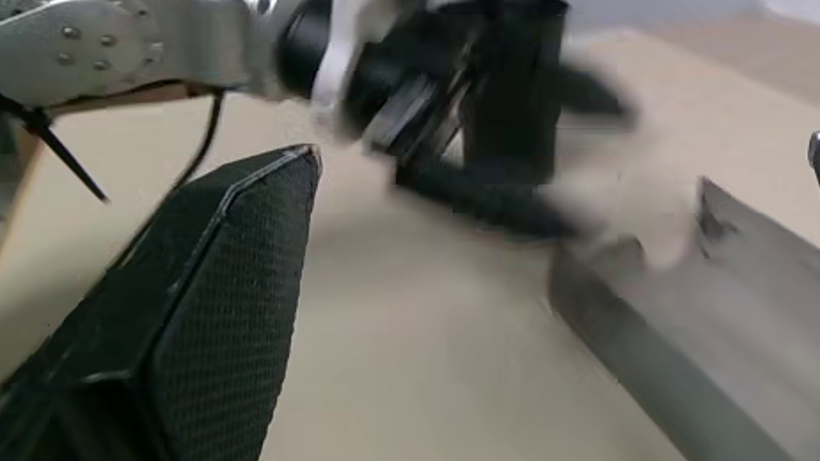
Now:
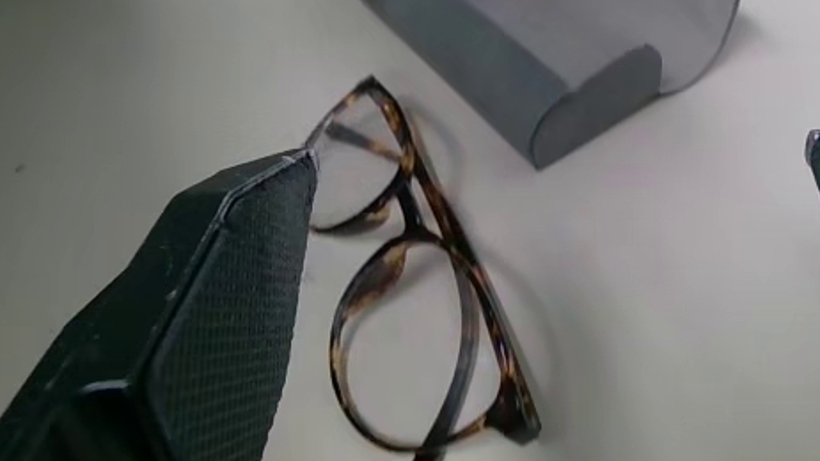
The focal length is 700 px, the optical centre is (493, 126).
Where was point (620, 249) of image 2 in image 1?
out of view
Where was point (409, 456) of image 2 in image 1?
out of view
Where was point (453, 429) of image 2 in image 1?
out of view
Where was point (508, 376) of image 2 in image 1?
out of view
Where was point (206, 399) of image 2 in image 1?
on the gripper
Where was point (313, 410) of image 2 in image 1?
out of view
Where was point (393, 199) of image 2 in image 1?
out of view
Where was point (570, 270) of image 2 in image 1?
out of view
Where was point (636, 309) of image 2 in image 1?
out of view
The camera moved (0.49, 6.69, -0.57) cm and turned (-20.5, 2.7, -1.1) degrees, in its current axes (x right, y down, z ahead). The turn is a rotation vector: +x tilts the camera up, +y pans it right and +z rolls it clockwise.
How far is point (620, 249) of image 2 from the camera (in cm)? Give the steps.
In image 1: out of view, so can't triangulate
Depth by eye ~ 20.1 cm
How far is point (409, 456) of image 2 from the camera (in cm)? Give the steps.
In image 1: out of view, so can't triangulate
Depth by eye ~ 16.0 cm
